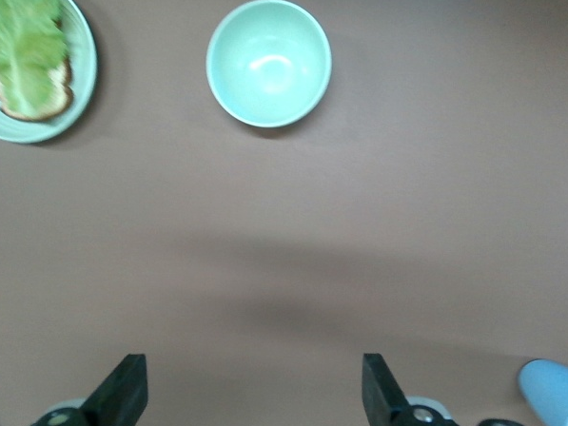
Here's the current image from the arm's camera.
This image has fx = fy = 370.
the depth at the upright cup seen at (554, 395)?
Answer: Close to 41.3 cm.
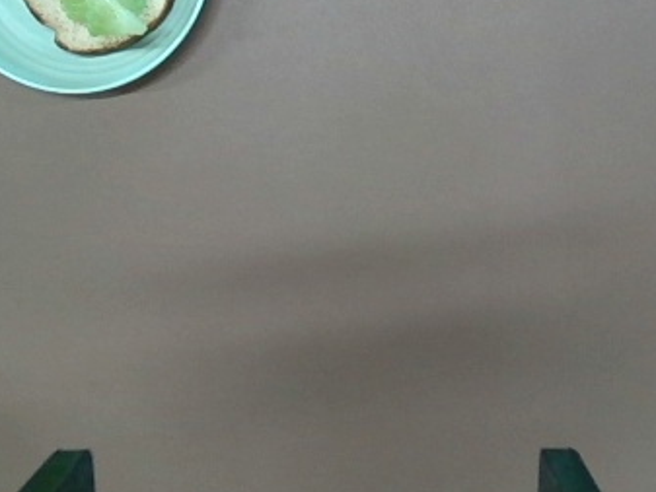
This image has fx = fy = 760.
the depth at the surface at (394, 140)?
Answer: Close to 53.7 cm.
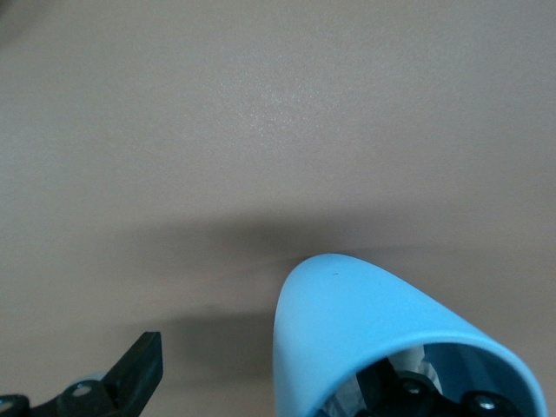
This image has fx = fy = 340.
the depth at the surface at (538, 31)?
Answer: Close to 17.5 cm.
